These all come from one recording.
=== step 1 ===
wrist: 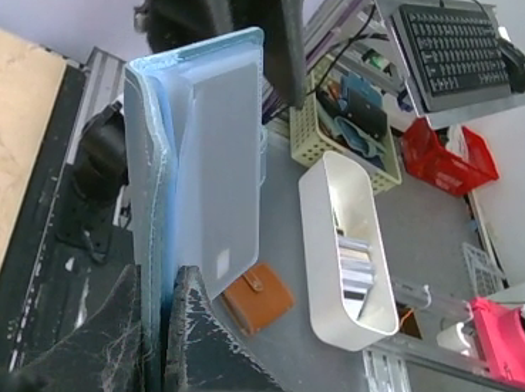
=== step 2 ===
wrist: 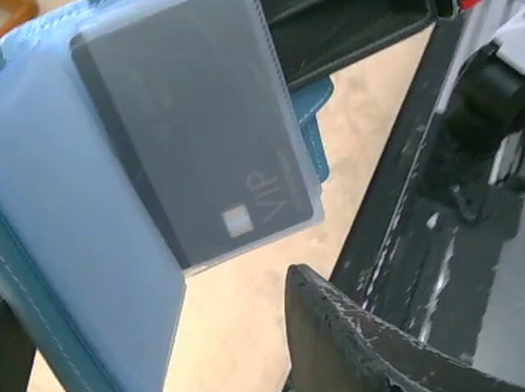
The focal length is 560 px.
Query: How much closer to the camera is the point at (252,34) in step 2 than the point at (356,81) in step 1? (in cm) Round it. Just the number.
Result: 105
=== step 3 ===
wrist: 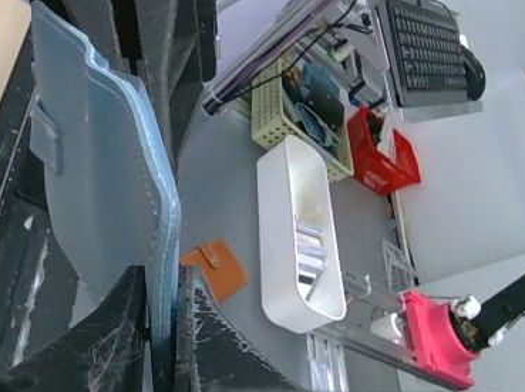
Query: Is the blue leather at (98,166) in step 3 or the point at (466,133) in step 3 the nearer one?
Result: blue leather at (98,166) in step 3
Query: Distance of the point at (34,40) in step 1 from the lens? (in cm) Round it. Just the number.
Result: 89
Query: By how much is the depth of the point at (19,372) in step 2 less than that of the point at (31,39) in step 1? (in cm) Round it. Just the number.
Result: 77
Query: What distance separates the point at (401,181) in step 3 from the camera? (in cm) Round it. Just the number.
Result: 347
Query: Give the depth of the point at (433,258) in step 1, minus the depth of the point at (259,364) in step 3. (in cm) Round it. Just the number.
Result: 278
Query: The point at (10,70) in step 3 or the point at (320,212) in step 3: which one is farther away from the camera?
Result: point at (320,212) in step 3
